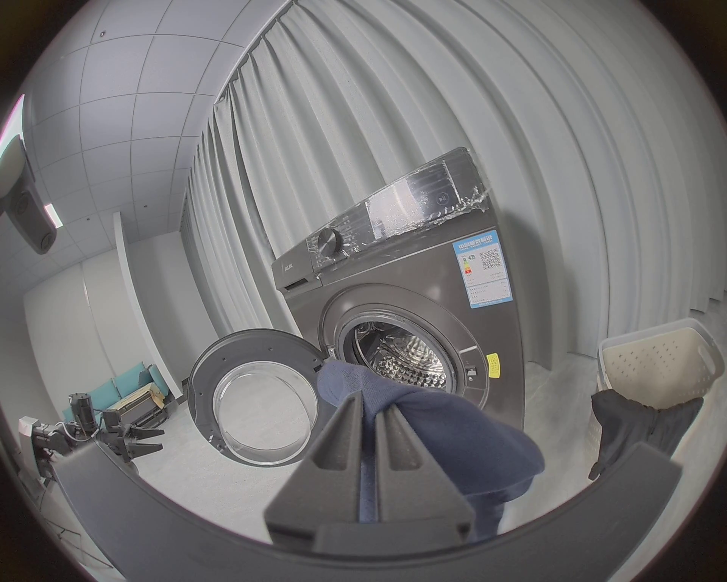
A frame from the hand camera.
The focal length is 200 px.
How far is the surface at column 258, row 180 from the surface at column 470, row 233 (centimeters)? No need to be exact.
About 148 cm apart.

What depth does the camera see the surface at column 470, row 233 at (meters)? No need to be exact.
Looks like 0.26 m.

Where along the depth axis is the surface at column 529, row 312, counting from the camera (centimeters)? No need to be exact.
69 cm from the camera.

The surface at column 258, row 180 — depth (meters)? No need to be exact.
It's about 1.19 m away.

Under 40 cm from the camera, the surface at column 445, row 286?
Yes

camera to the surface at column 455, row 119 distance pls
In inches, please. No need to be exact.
Roughly 23 in.

